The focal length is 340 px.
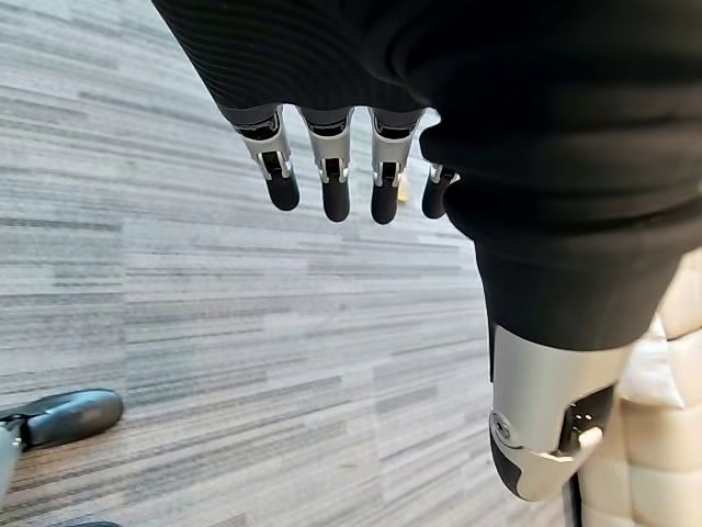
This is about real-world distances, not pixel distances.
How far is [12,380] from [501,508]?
118.4cm

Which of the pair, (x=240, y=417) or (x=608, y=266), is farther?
(x=240, y=417)

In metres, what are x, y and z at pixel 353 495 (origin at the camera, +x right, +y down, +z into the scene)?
(-0.010, 0.451, 0.731)

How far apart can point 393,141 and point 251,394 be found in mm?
579

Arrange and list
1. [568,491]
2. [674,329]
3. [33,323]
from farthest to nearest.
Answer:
[568,491], [674,329], [33,323]

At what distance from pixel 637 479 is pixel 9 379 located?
4.881 ft

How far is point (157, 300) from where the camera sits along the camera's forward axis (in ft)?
1.777

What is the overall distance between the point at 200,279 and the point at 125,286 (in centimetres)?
10.4

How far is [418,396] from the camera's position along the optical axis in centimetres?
86.6

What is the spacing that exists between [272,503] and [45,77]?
77.2 centimetres

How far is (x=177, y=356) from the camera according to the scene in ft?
1.807

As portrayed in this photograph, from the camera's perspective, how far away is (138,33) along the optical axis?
55.8 cm

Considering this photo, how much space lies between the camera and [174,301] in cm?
55.5

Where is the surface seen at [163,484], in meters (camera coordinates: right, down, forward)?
(-0.299, 0.310, 0.530)

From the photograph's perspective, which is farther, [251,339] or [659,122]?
[251,339]

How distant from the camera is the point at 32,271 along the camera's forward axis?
1.519 ft

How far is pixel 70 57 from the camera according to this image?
1.677 ft

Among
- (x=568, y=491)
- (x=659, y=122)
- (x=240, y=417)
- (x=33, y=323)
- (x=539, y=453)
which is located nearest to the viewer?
(x=659, y=122)

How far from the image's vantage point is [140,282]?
532 millimetres

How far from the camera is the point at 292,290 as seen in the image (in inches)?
26.62

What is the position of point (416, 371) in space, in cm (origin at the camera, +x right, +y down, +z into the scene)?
(14.6, 22.4, 86.8)

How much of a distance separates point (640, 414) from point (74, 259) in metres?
1.413

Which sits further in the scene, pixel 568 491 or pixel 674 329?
pixel 568 491
